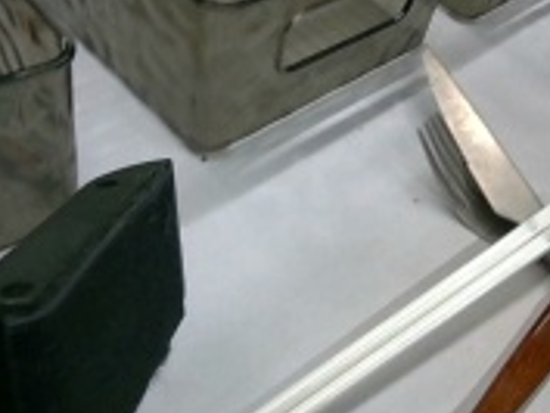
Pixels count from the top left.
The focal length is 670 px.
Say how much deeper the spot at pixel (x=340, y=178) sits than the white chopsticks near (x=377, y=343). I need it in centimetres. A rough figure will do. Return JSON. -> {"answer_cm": 5}
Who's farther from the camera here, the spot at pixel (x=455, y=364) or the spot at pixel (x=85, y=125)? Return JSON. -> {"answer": "spot at pixel (x=85, y=125)"}
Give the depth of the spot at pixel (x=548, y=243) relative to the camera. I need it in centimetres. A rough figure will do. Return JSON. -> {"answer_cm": 25}
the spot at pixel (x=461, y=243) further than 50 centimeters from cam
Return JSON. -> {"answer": false}
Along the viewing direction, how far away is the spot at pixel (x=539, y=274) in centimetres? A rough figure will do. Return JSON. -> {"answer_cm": 27}
